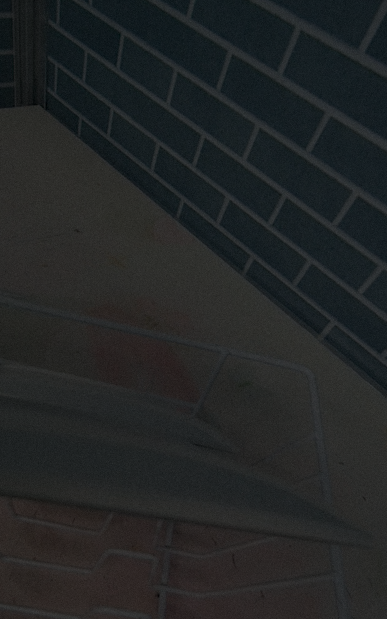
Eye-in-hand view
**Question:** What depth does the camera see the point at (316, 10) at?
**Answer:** 16.7 inches

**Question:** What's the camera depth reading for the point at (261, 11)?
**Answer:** 18.0 inches

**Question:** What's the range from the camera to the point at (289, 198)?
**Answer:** 19.4 inches

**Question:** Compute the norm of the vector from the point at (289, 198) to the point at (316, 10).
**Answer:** 5.8 inches

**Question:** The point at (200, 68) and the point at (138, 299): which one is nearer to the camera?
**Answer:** The point at (138, 299)

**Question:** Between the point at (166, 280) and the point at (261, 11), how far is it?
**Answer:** 10.0 inches

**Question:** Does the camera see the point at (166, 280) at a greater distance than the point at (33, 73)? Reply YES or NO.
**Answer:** NO

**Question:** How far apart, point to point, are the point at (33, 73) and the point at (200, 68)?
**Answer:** 11.8 inches

